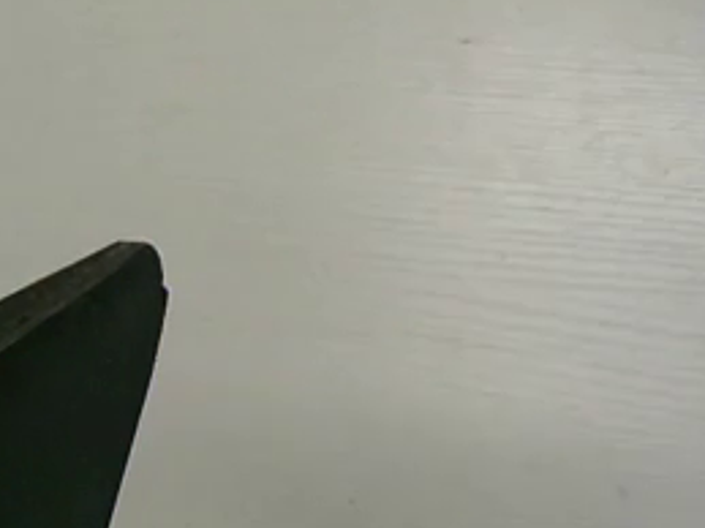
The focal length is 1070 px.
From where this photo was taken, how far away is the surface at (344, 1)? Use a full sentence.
Along the camera's viewing axis, the surface at (344, 1) is 42.1 centimetres out.
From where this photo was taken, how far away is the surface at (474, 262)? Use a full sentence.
Looking through the camera, the surface at (474, 262) is about 39.7 centimetres away.
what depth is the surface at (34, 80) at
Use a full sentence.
The camera sees the surface at (34, 80) at a depth of 43.3 centimetres.
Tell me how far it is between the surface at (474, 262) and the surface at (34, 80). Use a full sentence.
The Euclidean distance from the surface at (474, 262) to the surface at (34, 80) measures 18.8 centimetres.
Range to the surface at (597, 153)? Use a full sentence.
The estimated depth of the surface at (597, 153) from the camera is 39.7 centimetres.
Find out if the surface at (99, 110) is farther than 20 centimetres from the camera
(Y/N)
Y
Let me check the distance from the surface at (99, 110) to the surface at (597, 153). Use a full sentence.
Taking depth into account, the surface at (99, 110) and the surface at (597, 153) are 19.4 centimetres apart.
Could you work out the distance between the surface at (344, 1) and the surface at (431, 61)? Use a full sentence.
Going straight from the surface at (344, 1) to the surface at (431, 61) covers 4.3 centimetres.
